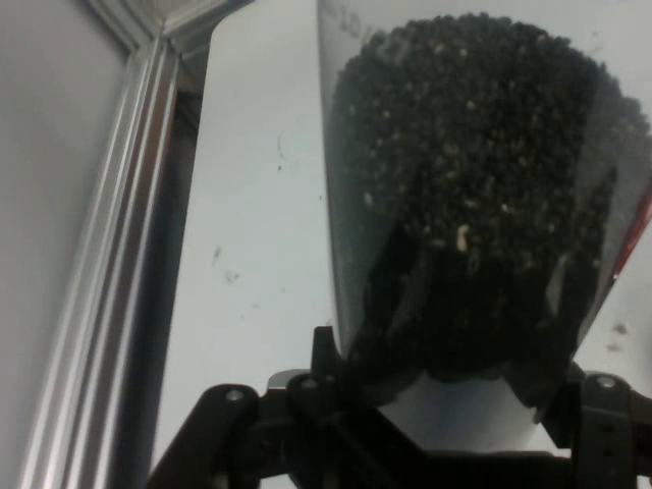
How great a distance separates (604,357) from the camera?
32.6 cm

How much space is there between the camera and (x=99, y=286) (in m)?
0.659

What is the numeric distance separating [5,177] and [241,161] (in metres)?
0.255

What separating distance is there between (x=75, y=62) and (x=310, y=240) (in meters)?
0.516

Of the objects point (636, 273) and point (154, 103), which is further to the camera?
point (154, 103)

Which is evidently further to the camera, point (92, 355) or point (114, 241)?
point (114, 241)

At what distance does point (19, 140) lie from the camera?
68.0 centimetres

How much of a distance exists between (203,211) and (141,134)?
0.307 meters

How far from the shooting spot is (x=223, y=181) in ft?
1.948

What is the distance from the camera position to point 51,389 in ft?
1.900

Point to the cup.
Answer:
[479, 195]

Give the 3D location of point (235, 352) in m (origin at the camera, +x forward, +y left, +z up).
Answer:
(0.458, 0.067, -0.081)

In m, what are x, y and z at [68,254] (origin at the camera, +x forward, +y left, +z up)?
(0.697, 0.289, -0.012)

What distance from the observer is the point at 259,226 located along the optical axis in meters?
0.529

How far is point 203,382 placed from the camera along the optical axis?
457 mm

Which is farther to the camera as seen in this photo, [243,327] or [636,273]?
[243,327]

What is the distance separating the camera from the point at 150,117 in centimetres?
85.6

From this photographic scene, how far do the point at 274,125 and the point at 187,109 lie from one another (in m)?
0.419
